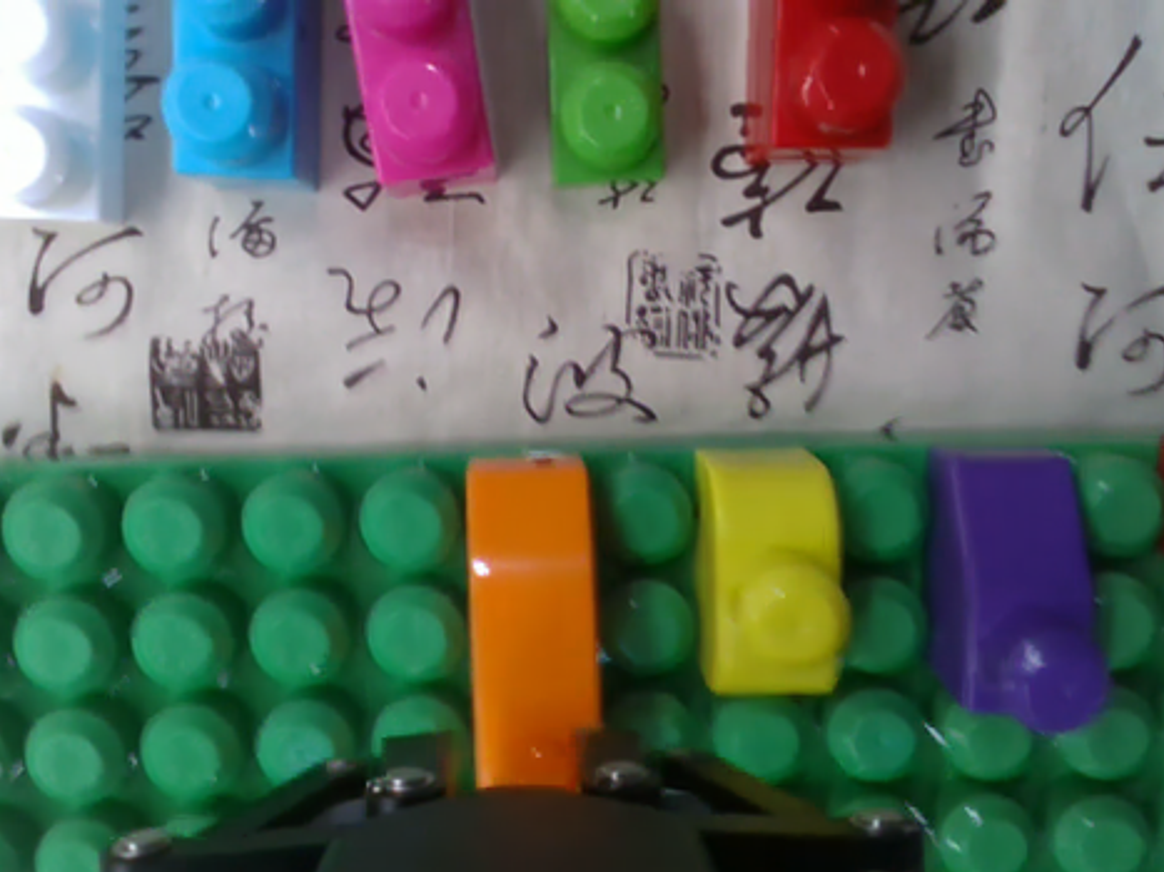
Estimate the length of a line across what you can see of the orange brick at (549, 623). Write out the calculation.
True span ≈ 3.1 cm
Edge pixels: (473, 626), (595, 622)
Span in pixels = √((595 - 473)² + (626 - 622)²) = 122 px
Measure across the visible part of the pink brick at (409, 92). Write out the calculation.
True span ≈ 2.9 cm
Edge pixels: (364, 100), (479, 80)
Span in pixels = √((479 - 364)² + (100 - 80)²) = 117 px
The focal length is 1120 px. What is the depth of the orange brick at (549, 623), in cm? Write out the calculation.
Depth = focal length · true span / span in pixels = 1120 · 3.1 / 122 = 28.5 cm
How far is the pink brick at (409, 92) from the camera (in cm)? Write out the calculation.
Depth = focal length · true span / span in pixels = 1120 · 2.9 / 117 = 27.8 cm
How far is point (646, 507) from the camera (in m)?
0.301
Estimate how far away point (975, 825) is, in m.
0.308
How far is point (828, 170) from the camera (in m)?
0.330
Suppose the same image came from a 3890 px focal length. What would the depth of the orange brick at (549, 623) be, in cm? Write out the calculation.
Depth = focal length · true span / span in pixels = 3890 · 3.1 / 122 = 98.8 cm
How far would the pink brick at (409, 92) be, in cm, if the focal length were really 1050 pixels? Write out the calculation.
Depth = focal length · true span / span in pixels = 1050 · 2.9 / 117 = 26.0 cm
